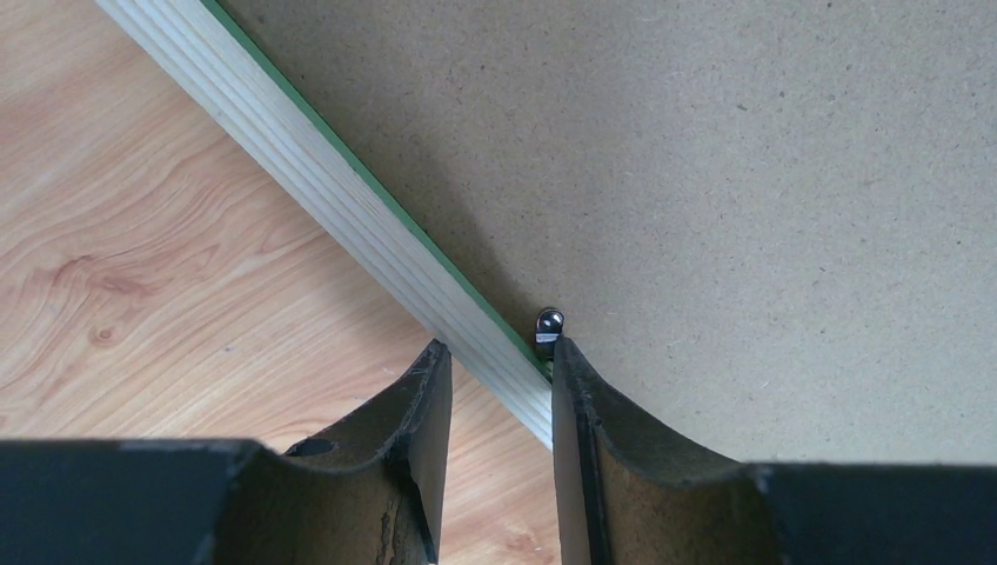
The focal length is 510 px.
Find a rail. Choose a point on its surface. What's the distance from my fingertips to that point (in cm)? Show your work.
Where the fingertips would meet: pixel (502, 347), depth ≈ 14.9 cm
Rail: pixel (341, 188), depth ≈ 11.3 cm
Forward = object depth - fingertip depth = 11.3 - 14.9 = -3.6 cm
Right of the fingertips ≈ -3.6 cm
Down from the fingertips ≈ -3.9 cm
Total distance = √(forward² + right² + down²) = √((-3.6)² + (-3.6)² + (-3.9)²) = 6.4 cm
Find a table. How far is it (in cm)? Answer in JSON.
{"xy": [153, 294], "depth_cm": 14.1}
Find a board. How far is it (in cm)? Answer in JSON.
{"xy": [729, 177], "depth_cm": 12.9}
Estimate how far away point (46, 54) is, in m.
0.111
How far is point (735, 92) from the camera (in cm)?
11.8
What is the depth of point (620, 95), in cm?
11.8
